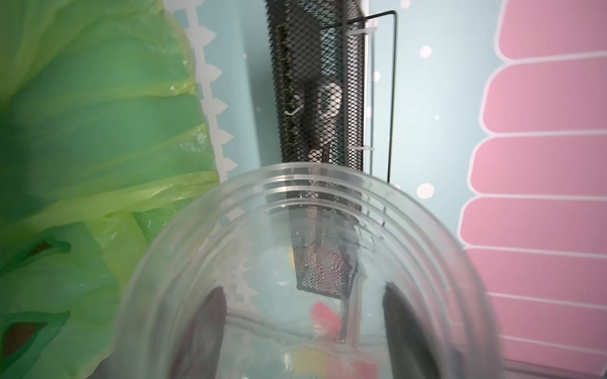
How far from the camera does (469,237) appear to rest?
444 millimetres

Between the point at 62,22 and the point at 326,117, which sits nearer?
the point at 62,22

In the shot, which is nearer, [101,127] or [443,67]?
[101,127]

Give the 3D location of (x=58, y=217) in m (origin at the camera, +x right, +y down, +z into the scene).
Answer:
(-0.220, 0.029, 0.194)

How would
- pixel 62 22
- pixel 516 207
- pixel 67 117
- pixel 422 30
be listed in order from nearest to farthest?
pixel 62 22 < pixel 67 117 < pixel 422 30 < pixel 516 207

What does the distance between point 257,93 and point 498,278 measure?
0.64m

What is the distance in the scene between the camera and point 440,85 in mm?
365

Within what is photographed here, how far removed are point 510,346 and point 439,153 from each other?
49.7cm

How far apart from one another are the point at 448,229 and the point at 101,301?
53.6 centimetres

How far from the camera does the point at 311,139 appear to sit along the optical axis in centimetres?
26.5

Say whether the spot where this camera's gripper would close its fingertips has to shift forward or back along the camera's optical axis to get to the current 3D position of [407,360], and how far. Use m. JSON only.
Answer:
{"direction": "back", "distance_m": 0.017}

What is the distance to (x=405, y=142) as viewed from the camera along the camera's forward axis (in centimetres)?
40.7

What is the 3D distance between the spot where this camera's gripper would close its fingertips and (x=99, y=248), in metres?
0.19

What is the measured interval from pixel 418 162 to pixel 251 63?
1.226ft

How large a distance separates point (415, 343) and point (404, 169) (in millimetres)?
399

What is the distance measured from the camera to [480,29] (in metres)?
0.33

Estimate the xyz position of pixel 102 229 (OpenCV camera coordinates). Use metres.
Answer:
(-0.178, 0.039, 0.192)

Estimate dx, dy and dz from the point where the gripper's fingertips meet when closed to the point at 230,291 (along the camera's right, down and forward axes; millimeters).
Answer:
(-31, -6, 0)

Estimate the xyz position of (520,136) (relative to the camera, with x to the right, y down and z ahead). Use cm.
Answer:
(38.4, -7.6, 36.6)

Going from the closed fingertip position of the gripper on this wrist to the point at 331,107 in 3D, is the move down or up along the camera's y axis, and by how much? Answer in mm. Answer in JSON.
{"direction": "up", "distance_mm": 133}

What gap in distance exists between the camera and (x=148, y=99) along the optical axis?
20.2cm

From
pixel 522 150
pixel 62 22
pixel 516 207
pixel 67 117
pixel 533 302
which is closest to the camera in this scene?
pixel 62 22

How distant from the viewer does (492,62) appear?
13.39 inches

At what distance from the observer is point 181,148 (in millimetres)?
220

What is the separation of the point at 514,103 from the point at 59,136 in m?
0.61

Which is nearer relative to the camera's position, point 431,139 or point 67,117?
point 67,117

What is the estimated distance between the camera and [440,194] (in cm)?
42.6
